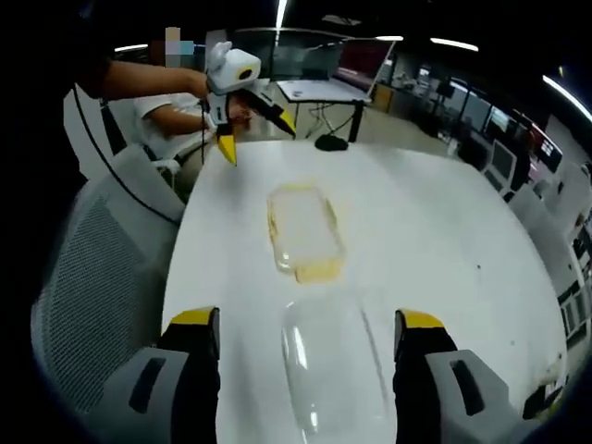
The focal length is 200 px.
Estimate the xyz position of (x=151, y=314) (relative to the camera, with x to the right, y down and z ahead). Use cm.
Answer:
(-24.3, 14.2, 21.7)

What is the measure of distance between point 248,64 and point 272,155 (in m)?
0.284

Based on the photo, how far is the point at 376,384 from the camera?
0.167 meters

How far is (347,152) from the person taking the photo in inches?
21.04

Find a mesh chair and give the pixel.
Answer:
[93,277]

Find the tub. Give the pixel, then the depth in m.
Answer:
(334, 374), 0.179 m

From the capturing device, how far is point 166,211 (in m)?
0.290

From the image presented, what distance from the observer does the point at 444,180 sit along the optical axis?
0.515 meters

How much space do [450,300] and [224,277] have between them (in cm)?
36.4

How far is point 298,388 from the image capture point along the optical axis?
0.541 ft

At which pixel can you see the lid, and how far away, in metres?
[303,230], 0.319 metres

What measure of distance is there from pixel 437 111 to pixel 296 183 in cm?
487.5

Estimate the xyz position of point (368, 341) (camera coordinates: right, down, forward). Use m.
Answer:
(0.082, 0.148, 0.207)

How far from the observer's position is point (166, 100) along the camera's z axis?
571mm

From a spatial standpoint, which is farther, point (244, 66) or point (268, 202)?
point (268, 202)

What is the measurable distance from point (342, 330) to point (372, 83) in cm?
63.8

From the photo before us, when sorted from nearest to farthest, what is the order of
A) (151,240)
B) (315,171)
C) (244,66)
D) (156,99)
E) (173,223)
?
(244,66) → (151,240) → (173,223) → (315,171) → (156,99)

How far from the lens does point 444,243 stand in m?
0.329

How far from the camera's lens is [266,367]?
0.179 meters

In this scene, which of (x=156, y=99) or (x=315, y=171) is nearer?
(x=315, y=171)
